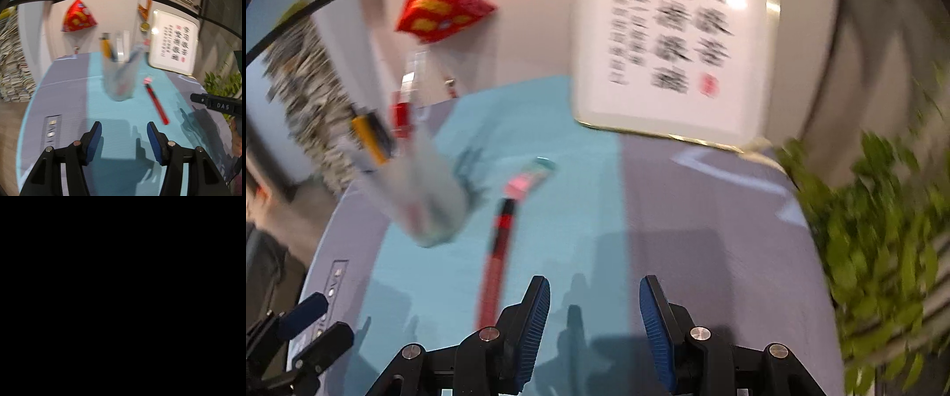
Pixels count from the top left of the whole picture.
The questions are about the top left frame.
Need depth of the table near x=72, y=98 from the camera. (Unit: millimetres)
219

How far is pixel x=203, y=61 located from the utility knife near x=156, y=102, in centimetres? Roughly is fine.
79

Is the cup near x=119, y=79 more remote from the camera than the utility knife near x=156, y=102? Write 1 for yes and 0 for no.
0

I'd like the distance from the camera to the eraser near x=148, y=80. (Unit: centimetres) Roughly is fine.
27

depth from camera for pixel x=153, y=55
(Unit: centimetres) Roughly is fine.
32

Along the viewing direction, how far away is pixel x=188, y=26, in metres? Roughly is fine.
0.25

